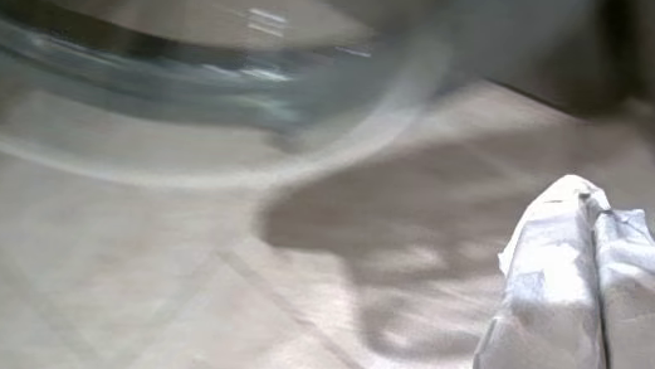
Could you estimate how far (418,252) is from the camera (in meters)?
0.94

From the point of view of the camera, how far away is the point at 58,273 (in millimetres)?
1159

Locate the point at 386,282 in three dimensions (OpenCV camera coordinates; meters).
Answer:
(0.069, 0.111, 0.942)

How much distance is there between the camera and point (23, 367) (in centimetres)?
110.9

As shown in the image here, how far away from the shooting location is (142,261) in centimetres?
111.0

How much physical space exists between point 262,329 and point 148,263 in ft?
0.65

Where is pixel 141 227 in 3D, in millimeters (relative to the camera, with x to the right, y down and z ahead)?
(-231, 57, 1137)

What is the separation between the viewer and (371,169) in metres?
1.02

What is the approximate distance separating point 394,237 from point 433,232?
1.88 inches

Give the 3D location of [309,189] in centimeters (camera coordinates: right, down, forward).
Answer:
(-1.7, 0.6, 104.8)

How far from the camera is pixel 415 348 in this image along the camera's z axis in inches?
35.00

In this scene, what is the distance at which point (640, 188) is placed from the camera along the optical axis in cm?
85.8

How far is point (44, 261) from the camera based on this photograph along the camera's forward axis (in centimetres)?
118.0

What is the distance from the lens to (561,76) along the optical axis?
0.85m
